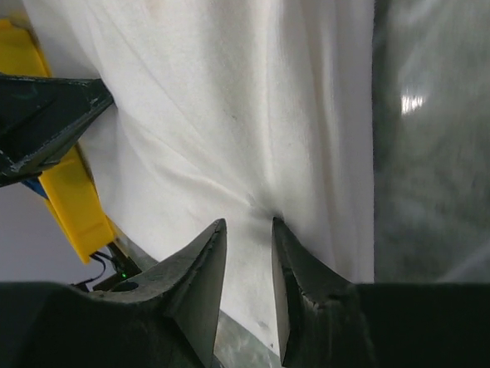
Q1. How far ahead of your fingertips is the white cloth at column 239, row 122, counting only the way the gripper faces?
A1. 1.9cm

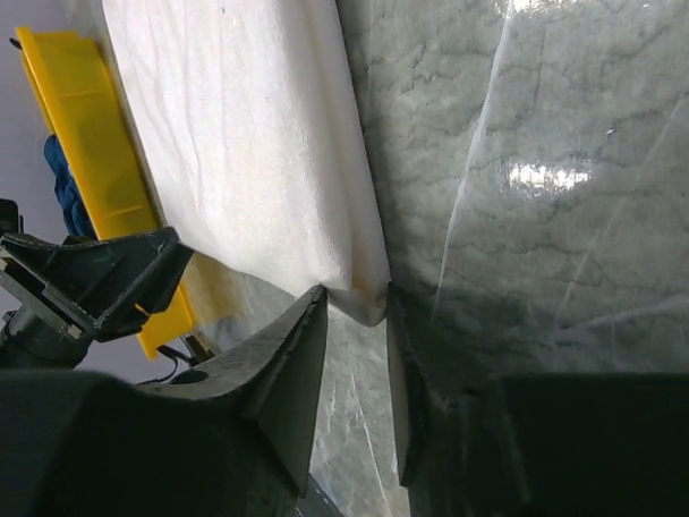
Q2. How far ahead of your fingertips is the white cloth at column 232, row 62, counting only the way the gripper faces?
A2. 6.3cm

